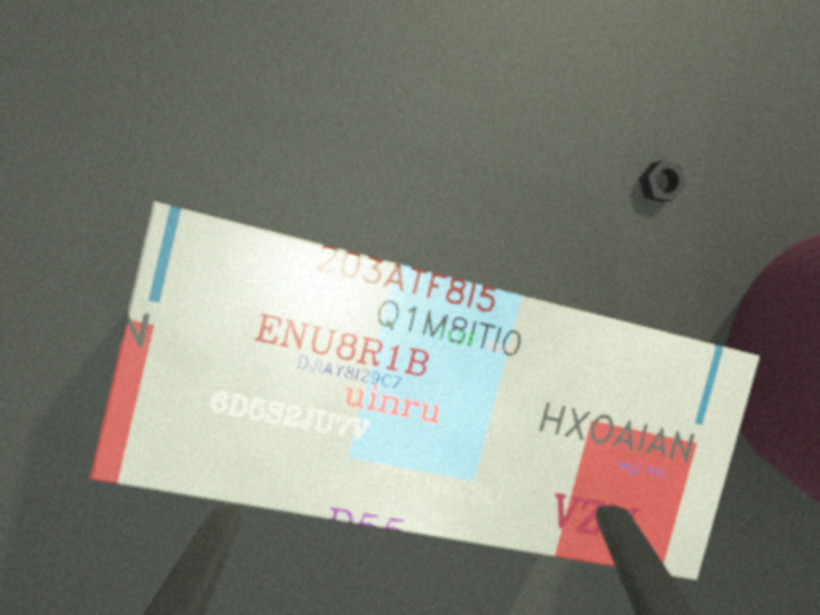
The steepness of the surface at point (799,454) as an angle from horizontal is 79 deg.
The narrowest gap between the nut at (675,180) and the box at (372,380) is 5.7 centimeters.
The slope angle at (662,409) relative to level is 0 deg.
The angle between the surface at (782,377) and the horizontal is 79 deg.
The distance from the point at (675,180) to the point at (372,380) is 17.9 centimeters.
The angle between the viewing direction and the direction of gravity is 12 deg.
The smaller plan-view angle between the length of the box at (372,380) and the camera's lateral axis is 14 deg.
